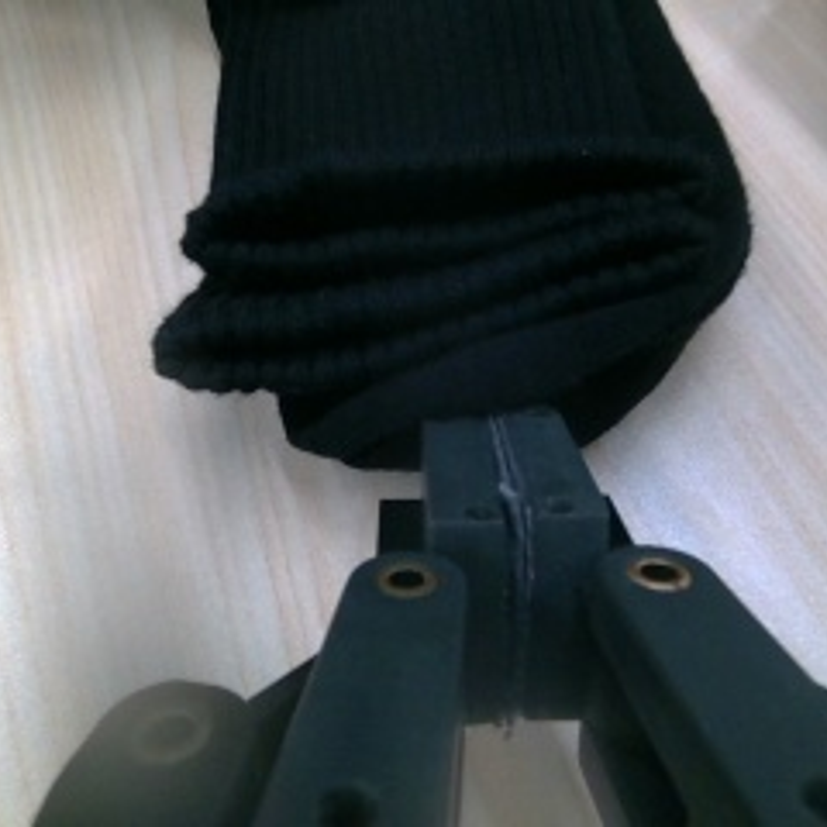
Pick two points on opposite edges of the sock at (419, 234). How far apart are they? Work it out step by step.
True size: about 7.6 cm
Edge pixels: (184, 234), (749, 234)
Size in pixels = 749 - 184 = 565 px
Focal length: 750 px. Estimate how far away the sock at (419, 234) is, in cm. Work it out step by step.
Depth = focal length * true size / size in pixels = 750 * 7.6 / 565 = 10.1 cm
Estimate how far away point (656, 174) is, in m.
0.10
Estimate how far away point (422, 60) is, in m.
0.12
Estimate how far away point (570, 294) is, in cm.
9.5
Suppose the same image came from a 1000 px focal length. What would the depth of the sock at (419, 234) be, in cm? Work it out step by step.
Depth = focal length * true size / size in pixels = 1000 * 7.6 / 565 = 13.5 cm
